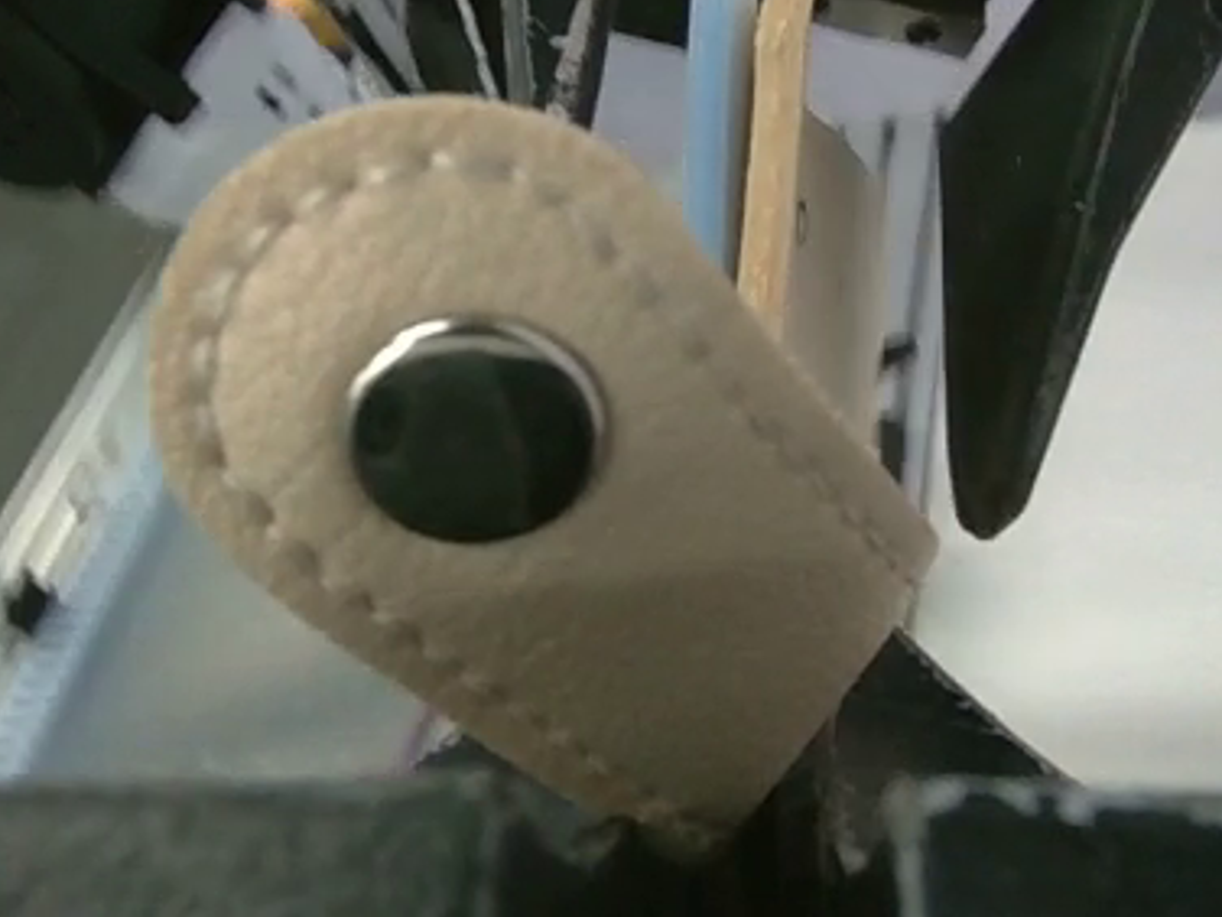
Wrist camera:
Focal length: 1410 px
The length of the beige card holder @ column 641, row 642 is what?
3.9 cm

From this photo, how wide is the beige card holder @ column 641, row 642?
2.5 cm

